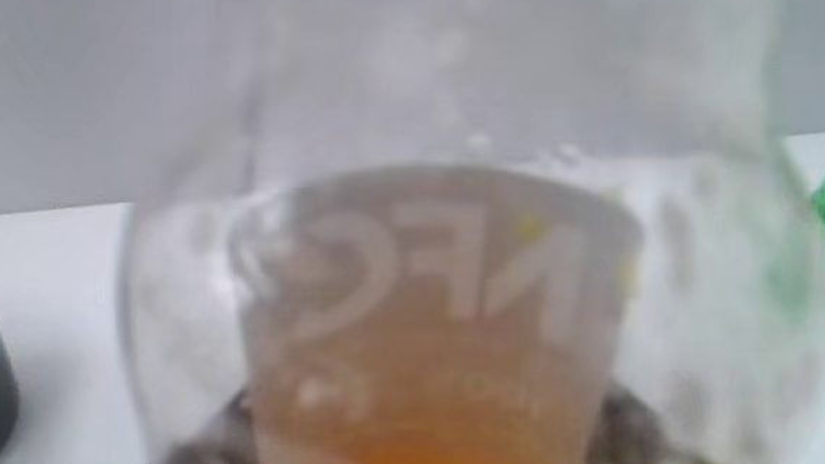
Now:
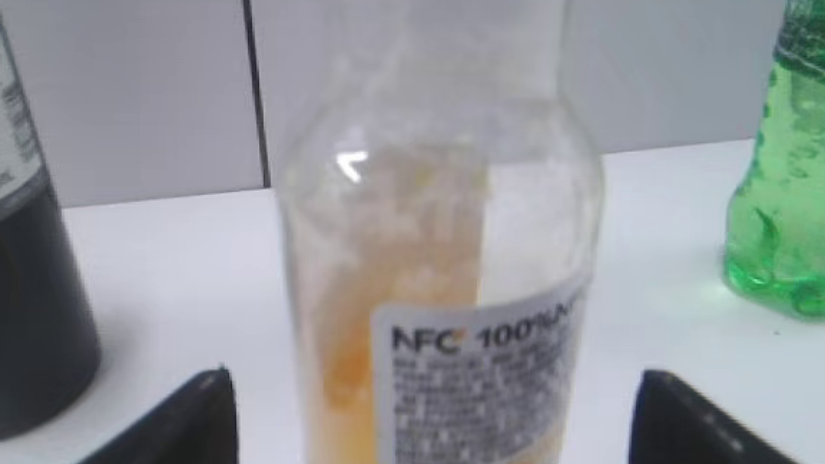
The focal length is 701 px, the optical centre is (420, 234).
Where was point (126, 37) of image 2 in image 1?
[68, 10]
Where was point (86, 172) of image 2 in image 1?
[24, 172]
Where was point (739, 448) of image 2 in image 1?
on the gripper
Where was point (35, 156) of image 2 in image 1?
out of view
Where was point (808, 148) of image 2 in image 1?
out of view
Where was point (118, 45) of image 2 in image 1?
[57, 18]
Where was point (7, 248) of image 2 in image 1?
out of view
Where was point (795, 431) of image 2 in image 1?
out of view
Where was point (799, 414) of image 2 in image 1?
out of view
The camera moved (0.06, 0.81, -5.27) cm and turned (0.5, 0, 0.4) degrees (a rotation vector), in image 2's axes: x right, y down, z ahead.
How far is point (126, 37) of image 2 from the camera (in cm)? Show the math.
Match in image 1: (68, 10)
Lens distortion: small
Without the rotation = (68, 10) rotated by (-0.5, 0, -0.4) degrees = (67, 19)
Disparity in x = 67 - 126 = -59 px
Pixels from centre = 67 - 420 = -353 px
Depth = (focal length × move right - pixels from centre × move ahead) / disparity = (701 × 0.06 - (-353) × (-5.27)) / (-59) = (42.06 - 1860.31) / (-59) = -1818.25 / (-59) = 30.8 cm
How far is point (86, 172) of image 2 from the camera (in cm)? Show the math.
Match in image 1: (24, 172)
Lens distortion: small
Without the rotation = (24, 172) rotated by (-0.5, 0, -0.4) degrees = (24, 181)
Disparity in x = 24 - 86 = -62 px
Pixels from centre = 24 - 420 = -396 px
Depth = (focal length × move right - pixels from centre × move ahead) / disparity = (701 × 0.06 - (-396) × (-5.27)) / (-62) = (42.06 - 2086.92) / (-62) = -2044.86 / (-62) = 33.0 cm
